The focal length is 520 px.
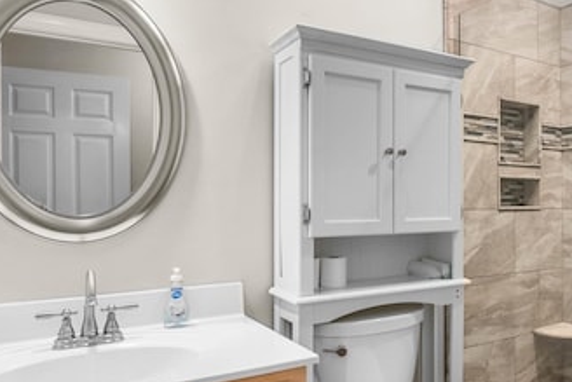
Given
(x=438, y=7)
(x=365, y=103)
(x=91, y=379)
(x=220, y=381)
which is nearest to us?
(x=220, y=381)

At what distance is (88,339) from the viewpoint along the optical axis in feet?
5.14

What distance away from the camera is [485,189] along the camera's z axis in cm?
230

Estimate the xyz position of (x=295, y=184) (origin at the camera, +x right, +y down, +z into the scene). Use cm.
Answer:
(4, -2, 176)

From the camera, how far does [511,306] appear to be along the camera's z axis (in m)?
2.35

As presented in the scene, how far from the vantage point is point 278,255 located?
1872 mm

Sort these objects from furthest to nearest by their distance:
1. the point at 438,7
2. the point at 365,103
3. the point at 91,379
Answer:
the point at 438,7 → the point at 365,103 → the point at 91,379

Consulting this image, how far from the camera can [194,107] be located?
182cm

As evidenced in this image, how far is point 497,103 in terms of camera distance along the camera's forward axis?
2.36 metres

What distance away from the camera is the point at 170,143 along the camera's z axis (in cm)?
176

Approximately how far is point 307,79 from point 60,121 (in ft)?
2.42

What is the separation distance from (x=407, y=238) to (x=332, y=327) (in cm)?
58

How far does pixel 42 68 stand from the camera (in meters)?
1.67

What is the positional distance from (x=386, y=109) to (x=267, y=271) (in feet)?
2.34

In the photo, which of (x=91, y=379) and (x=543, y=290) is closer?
(x=91, y=379)

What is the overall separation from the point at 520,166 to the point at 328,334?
137cm

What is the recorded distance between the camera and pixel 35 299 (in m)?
1.62

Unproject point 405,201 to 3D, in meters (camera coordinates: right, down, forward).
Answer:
(0.45, 0.04, 1.89)

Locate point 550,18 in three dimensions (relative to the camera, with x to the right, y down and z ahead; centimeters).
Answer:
(132, -87, 245)

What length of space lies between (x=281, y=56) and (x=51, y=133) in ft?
2.43

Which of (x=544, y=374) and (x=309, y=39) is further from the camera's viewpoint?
(x=544, y=374)

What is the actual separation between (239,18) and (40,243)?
95 centimetres

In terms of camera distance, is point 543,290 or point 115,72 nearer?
point 115,72
